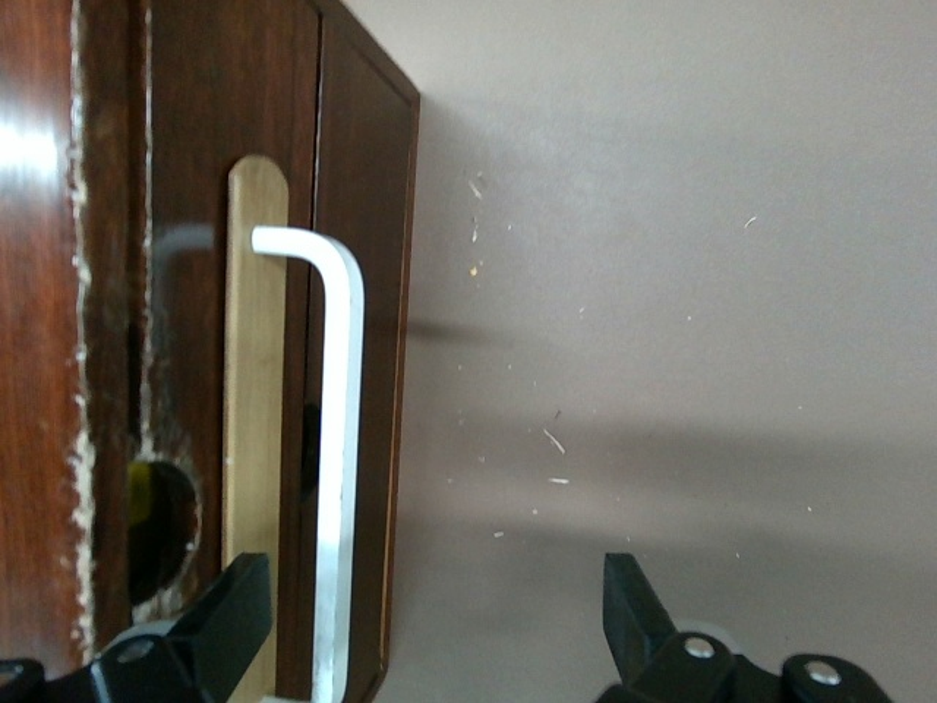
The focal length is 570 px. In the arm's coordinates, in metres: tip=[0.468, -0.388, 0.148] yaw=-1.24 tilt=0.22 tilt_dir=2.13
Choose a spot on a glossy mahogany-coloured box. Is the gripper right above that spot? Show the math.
Glossy mahogany-coloured box: at (43, 293)
Going straight down, the gripper lands at: (513, 431)
Error right in the image ~ -0.070 m
Error up in the image ~ 0.083 m
Image right, in the arm's axes = (cos(yaw), sin(yaw)) = (cos(-1.24), sin(-1.24)) = (0.325, -0.946)
Image up, in the arm's axes = (-sin(yaw), cos(yaw)) = (0.946, 0.325)
Move = error right * image right + error up * image up = -0.070 * (0.325, -0.946) + 0.083 * (0.946, 0.325) = (0.056, 0.093) m
Goal = tip + move = (0.468, -0.388) + (0.056, 0.093) = (0.524, -0.295) m
Distance to move = sqrt(0.056**2 + 0.093**2) = 0.109 m
Lined up (within 0.02 m)? 0.109 >= 0.02, so no
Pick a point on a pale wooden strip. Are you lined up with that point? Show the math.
Pale wooden strip: at (254, 381)
Going straight down, the gripper lands at: (513, 431)
Error right in the image ~ -0.056 m
Error up in the image ~ 0.055 m
Image right, in the arm's axes = (cos(yaw), sin(yaw)) = (cos(-1.24), sin(-1.24)) = (0.325, -0.946)
Image up, in the arm's axes = (-sin(yaw), cos(yaw)) = (0.946, 0.325)
Move = error right * image right + error up * image up = -0.056 * (0.325, -0.946) + 0.055 * (0.946, 0.325) = (0.034, 0.071) m
Goal = tip + move = (0.468, -0.388) + (0.034, 0.071) = (0.502, -0.317) m
Distance to move = sqrt(0.034**2 + 0.071**2) = 0.079 m
Lined up (within 0.02 m)? 0.079 >= 0.02, so no
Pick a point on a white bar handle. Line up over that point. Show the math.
White bar handle: at (337, 484)
Going straight down, the gripper lands at: (513, 431)
Error right in the image ~ -0.029 m
Error up in the image ~ 0.026 m, after correcting for the viewing angle (in raw pixels, the point is below the landing spot)
Image right, in the arm's axes = (cos(yaw), sin(yaw)) = (cos(-1.24), sin(-1.24)) = (0.325, -0.946)
Image up, in the arm's axes = (-sin(yaw), cos(yaw)) = (0.946, 0.325)
Move = error right * image right + error up * image up = -0.029 * (0.325, -0.946) + 0.026 * (0.946, 0.325) = (0.015, 0.036) m
Goal = tip + move = (0.468, -0.388) + (0.015, 0.036) = (0.483, -0.352) m
Distance to move = sqrt(0.015**2 + 0.036**2) = 0.039 m
Lined up before the move (within 0.02 m)? 0.039 >= 0.02, so no
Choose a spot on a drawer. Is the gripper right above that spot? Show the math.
Drawer: at (359, 293)
Going straight down, the gripper lands at: (513, 431)
Error right in the image ~ -0.025 m
Error up in the image ~ 0.081 m
Image right, in the arm's axes = (cos(yaw), sin(yaw)) = (cos(-1.24), sin(-1.24)) = (0.325, -0.946)
Image up, in the arm's axes = (-sin(yaw), cos(yaw)) = (0.946, 0.325)
Move = error right * image right + error up * image up = -0.025 * (0.325, -0.946) + 0.081 * (0.946, 0.325) = (0.069, 0.050) m
Goal = tip + move = (0.468, -0.388) + (0.069, 0.050) = (0.537, -0.338) m
Distance to move = sqrt(0.069**2 + 0.050**2) = 0.085 m
Lined up (within 0.02 m)? 0.085 >= 0.02, so no
